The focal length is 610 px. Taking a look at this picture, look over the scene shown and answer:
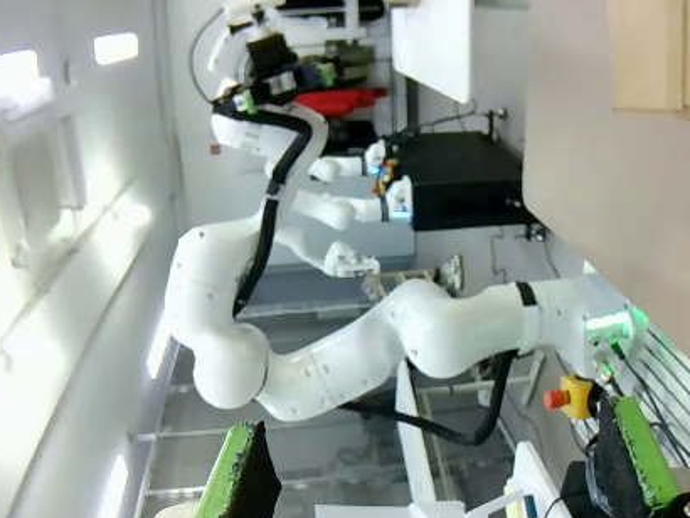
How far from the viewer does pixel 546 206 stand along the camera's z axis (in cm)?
92.6

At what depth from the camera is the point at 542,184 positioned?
0.929 metres

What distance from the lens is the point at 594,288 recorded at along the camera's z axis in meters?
0.889

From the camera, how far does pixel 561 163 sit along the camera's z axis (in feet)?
2.817

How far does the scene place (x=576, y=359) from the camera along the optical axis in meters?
0.898

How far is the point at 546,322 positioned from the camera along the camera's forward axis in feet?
2.937
